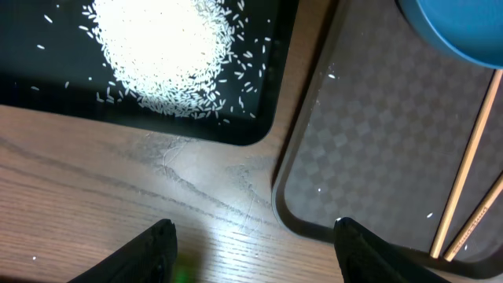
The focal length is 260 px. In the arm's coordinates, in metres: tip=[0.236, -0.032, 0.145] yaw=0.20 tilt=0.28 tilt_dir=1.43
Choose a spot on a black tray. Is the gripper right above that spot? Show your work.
Black tray: at (71, 60)
Where the gripper would land: (237, 145)
Gap right in the picture ≈ -0.144 m
Gap up in the picture ≈ 0.078 m
Picture right, in the arm's axes = (cos(yaw), sin(yaw)) = (cos(0.20), sin(0.20)) = (0.980, 0.199)
Picture up, in the arm's axes = (-sin(yaw), cos(yaw)) = (-0.199, 0.980)
Move = gap right × picture right + gap up × picture up = -0.144 × (0.980, 0.199) + 0.078 × (-0.199, 0.980) = (-0.157, 0.048) m
Target = tip + move = (0.236, -0.032) + (-0.157, 0.048) = (0.079, 0.016) m
Length of the move = √((-0.157)² + 0.048²) = 0.164 m
Lined up (within 0.02 m)? 0.164 ≥ 0.02, so no
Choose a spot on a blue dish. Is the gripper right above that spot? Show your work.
Blue dish: at (458, 24)
Where the gripper would land: (237, 145)
Gap right in the picture ≈ 0.207 m
Gap up in the picture ≈ 0.115 m
Picture right, in the arm's axes = (cos(yaw), sin(yaw)) = (cos(0.20), sin(0.20)) = (0.980, 0.199)
Picture up, in the arm's axes = (-sin(yaw), cos(yaw)) = (-0.199, 0.980)
Move = gap right × picture right + gap up × picture up = 0.207 × (0.980, 0.199) + 0.115 × (-0.199, 0.980) = (0.180, 0.154) m
Target = tip + move = (0.236, -0.032) + (0.180, 0.154) = (0.416, 0.122) m
Length of the move = √(0.180² + 0.154²) = 0.237 m
Lined up (within 0.02 m)? 0.237 ≥ 0.02, so no
